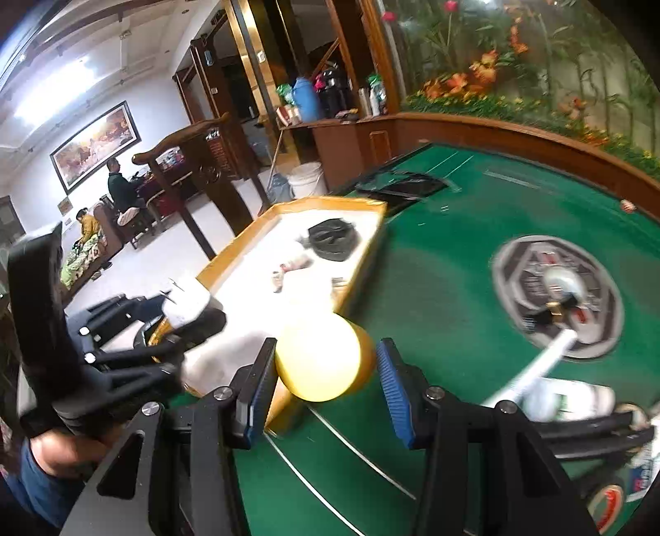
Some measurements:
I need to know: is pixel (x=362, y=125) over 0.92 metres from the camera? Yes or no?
Yes
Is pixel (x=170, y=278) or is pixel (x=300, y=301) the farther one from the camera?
Pixel (x=170, y=278) is farther.
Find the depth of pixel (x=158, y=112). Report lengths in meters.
Close to 3.06 metres.
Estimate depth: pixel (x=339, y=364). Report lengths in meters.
It's roughly 0.09 metres from the lens.
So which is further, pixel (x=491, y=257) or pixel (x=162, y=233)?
Pixel (x=162, y=233) sits farther back.
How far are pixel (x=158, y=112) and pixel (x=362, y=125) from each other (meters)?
Estimated: 4.26 metres.
